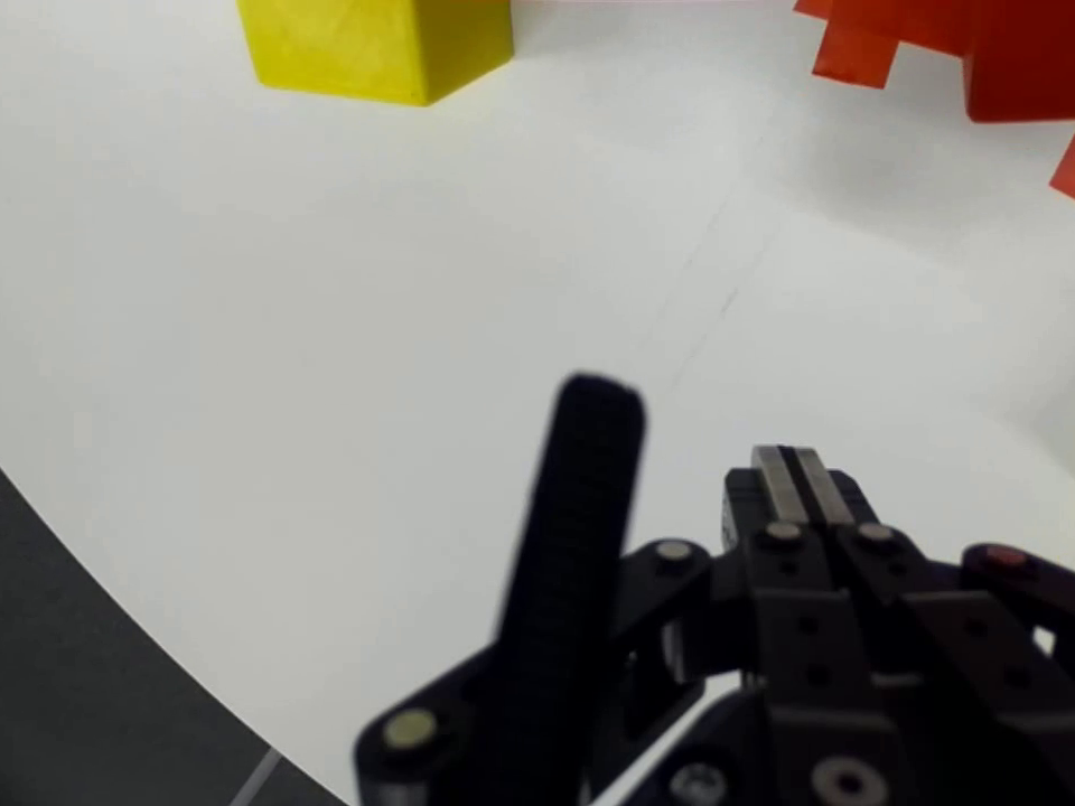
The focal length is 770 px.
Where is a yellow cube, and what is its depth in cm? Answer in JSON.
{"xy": [401, 52], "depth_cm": 17.7}
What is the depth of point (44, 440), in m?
0.422
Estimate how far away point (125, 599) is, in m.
0.507
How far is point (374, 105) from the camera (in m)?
0.244
